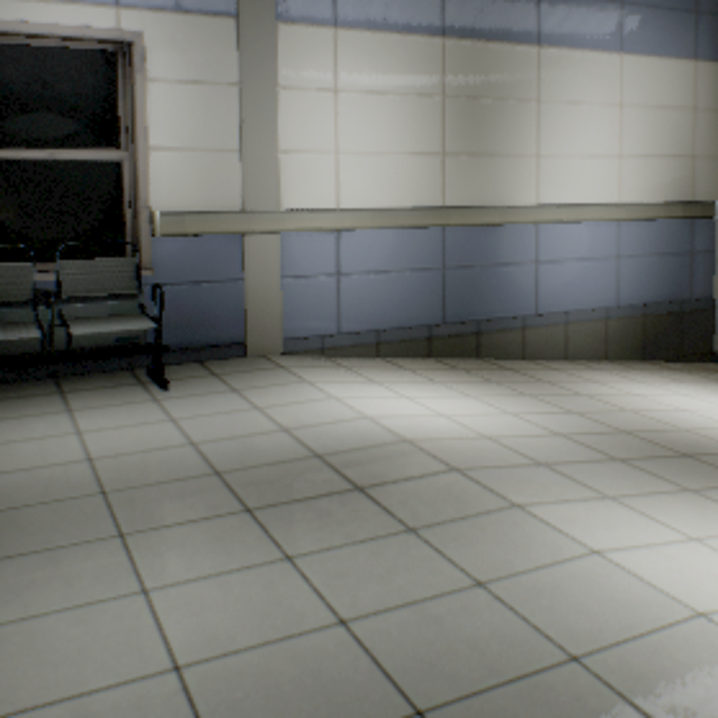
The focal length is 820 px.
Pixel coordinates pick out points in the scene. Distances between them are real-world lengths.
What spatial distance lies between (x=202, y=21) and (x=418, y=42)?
182cm

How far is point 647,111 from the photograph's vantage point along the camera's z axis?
306 inches

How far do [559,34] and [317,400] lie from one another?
433 cm

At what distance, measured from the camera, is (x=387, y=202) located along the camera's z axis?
683cm

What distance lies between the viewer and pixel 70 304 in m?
5.88

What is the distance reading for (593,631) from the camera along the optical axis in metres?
2.56

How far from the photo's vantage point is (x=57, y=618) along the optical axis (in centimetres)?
279

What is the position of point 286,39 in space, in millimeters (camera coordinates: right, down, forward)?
(-551, -2514, 6219)

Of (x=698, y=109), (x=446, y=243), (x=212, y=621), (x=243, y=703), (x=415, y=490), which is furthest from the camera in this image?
(x=698, y=109)

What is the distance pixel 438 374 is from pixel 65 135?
10.7 ft

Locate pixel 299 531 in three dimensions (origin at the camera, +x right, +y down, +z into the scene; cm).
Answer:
(-21, 64, 336)

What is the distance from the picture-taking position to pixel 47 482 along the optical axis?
13.1ft

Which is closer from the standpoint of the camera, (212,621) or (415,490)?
(212,621)

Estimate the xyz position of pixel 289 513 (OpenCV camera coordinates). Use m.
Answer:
(-0.27, 0.61, 3.53)

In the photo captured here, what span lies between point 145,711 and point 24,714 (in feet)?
1.01

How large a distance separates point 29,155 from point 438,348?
360 cm

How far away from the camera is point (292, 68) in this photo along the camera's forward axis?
20.6 ft

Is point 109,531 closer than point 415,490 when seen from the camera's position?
Yes

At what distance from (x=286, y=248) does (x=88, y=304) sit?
5.05ft

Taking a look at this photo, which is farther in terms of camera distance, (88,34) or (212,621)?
(88,34)

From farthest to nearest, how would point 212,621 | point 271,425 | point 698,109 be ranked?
point 698,109 > point 271,425 > point 212,621

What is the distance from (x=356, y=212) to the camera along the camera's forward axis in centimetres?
668

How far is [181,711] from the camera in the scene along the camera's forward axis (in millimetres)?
2299
